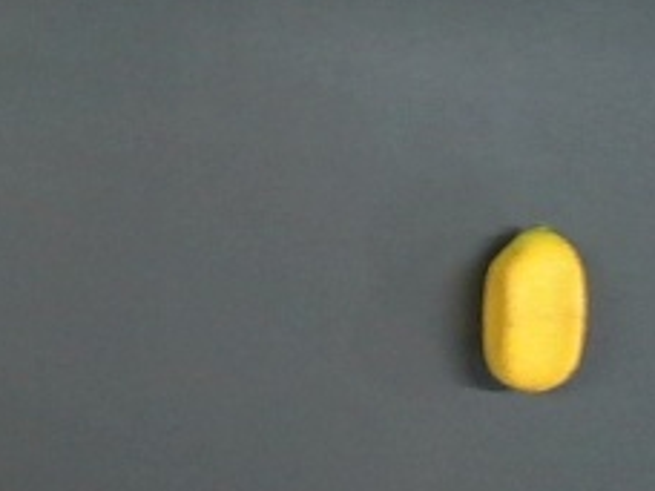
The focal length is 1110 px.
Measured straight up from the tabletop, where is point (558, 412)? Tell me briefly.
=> Its height is 0.0 centimetres.
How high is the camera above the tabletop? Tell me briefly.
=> It's 59.1 centimetres up.
